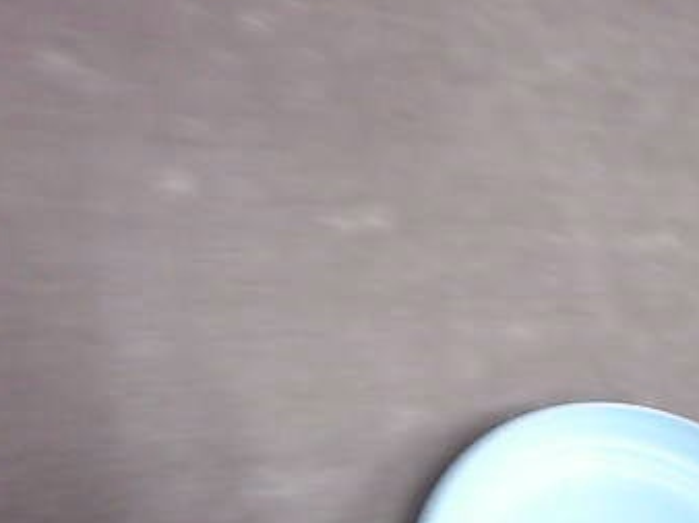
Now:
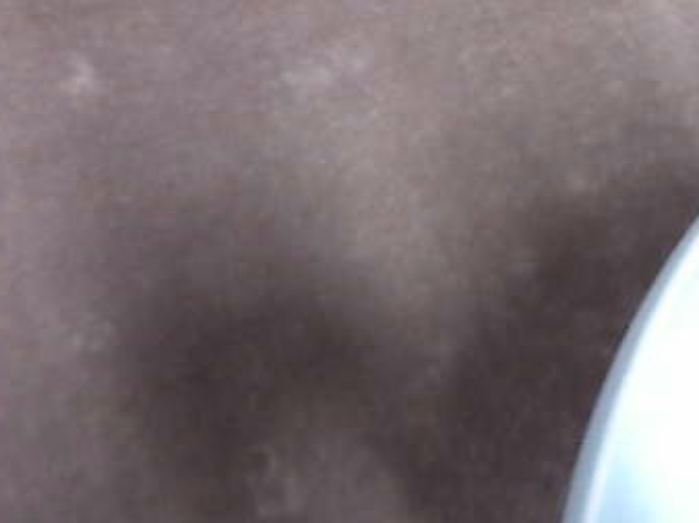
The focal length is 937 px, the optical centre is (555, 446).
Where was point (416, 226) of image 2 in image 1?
[405, 333]
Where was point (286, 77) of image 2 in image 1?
[324, 220]
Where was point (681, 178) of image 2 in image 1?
[595, 347]
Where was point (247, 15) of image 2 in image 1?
[302, 176]
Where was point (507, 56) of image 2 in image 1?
[482, 245]
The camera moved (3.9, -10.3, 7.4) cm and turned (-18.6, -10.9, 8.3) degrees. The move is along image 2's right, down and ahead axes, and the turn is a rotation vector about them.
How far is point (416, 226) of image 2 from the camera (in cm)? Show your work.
Same point in image 1: (405, 333)
Lens distortion: small
Corrected for the turn = (405, 333) rotated by (18.6, 10.9, -8.3) degrees = (541, 17)
Disparity in y = 17 - 226 = -209 px
Pixels from centre = 17 - 446 = -429 px
Depth = (focal length × move down - pixels from centre × move ahead) / disparity = (937 × (-10.3) - (-429) × 7.4) / (-209) = (-9651.1 - (-3174.6)) / (-209) = -6476.5 / (-209) = 31.0 cm
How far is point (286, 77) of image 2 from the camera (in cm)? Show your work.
Same point in image 1: (324, 220)
Lens distortion: small
Corrected for the turn = (324, 220) rotated by (18.6, 10.9, -8.3) degrees = (432, -99)
Disparity in y = -99 - 77 = -176 px
Pixels from centre = -99 - 446 = -545 px
Depth = (focal length × move down - pixels from centre × move ahead) / disparity = (937 × (-10.3) - (-545) × 7.4) / (-176) = (-9651.1 - (-4033)) / (-176) = -5618.1 / (-176) = 31.9 cm
